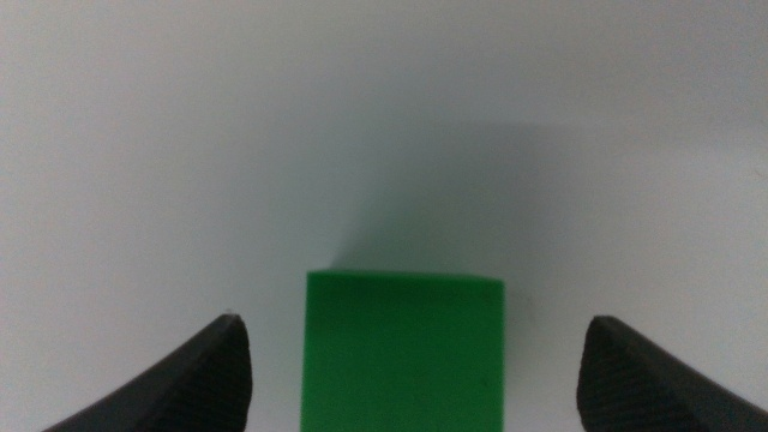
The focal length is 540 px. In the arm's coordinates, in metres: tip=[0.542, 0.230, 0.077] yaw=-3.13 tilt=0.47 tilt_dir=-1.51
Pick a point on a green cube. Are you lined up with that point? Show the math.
Green cube: pixel (403, 348)
Spot straight below the gripper: (412, 347)
Error right in the image ≈ -0.002 m
Error up in the image ≈ 0.000 m
Image right, in the arm's axes = (cos(yaw), sin(yaw)) = (cos(-3.13), sin(-3.13)) = (-1.000, -0.012)
Image up, in the arm's axes = (-sin(yaw), cos(yaw)) = (0.012, -1.000)
Move = error right * image right + error up * image up = -0.002 * (-1.000, -0.012) + 0.000 * (0.012, -1.000) = (0.002, 0.000) m
New position = tip + move = (0.542, 0.230) + (0.002, 0.000) = (0.544, 0.230) m
Distance to move = sqrt(0.002^2 + 0.000^2) = 0.002 m
Lined up (within 0.02 m)? 0.002 < 0.02, so yes
